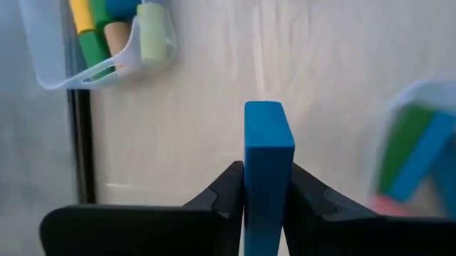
longest extent of the green bar block near (x=415, y=116) ... 6.5 cm.
further back: the blue bar block near (x=268, y=136) or the green bar block near (x=415, y=116) ... The green bar block.
